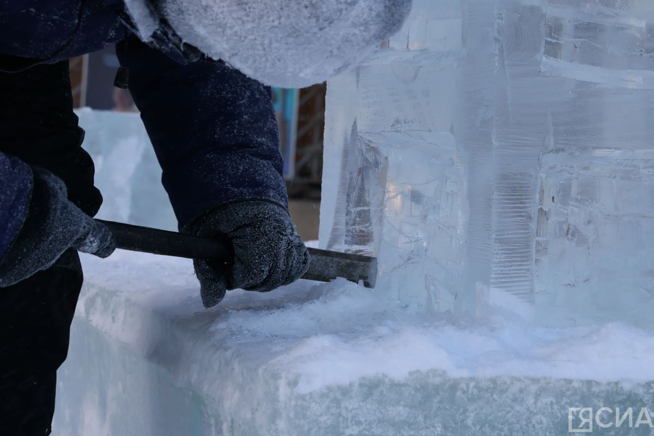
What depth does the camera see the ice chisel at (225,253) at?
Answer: 81.4 cm
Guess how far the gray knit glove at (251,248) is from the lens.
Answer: 80.4 cm
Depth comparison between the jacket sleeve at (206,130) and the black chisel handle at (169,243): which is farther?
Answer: The jacket sleeve
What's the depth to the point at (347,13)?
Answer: 59.6 cm
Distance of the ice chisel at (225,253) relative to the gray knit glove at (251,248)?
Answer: 3.2 cm
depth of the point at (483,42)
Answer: 88.4 cm
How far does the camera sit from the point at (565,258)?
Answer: 91.8 cm
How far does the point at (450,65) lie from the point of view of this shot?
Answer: 92.6 cm
